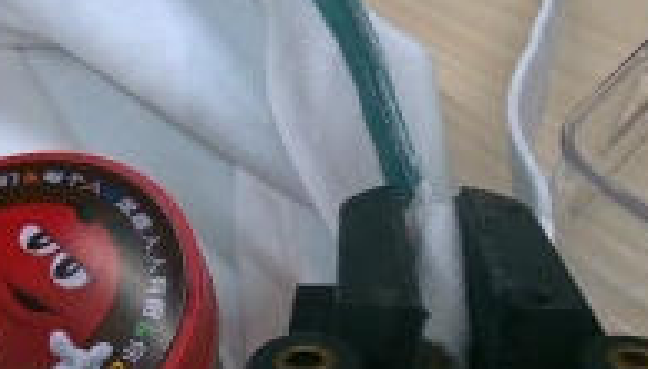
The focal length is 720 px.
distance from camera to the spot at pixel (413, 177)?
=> Approximately 4.6 in.
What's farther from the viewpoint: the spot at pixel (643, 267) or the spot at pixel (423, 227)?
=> The spot at pixel (643, 267).
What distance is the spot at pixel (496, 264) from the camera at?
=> Approximately 3.2 in.
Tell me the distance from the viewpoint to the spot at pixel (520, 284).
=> Approximately 3.0 in.
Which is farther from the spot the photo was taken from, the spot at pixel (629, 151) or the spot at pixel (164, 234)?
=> The spot at pixel (629, 151).
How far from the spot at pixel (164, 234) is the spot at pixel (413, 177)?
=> Approximately 1.8 in.
